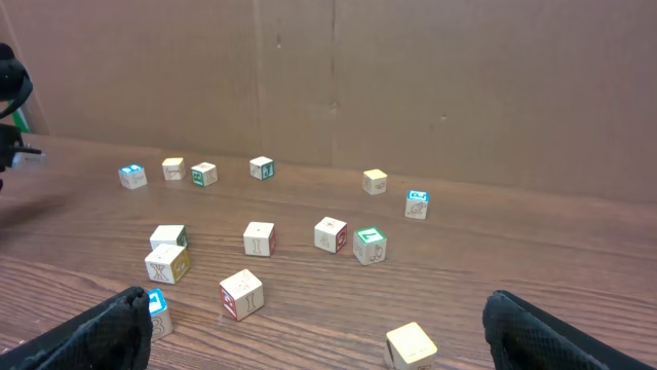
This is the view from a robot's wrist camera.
pixel 182,195 or pixel 56,71 in front: pixel 182,195
measured depth of pixel 184,321: 314 millimeters
pixel 520,100 z distance from camera: 511 millimeters
proximity winner pixel 445,99 vs pixel 330,346: pixel 330,346
estimated depth of pixel 377,130: 595 millimeters
range pixel 377,130 to pixel 56,71: 751 millimeters
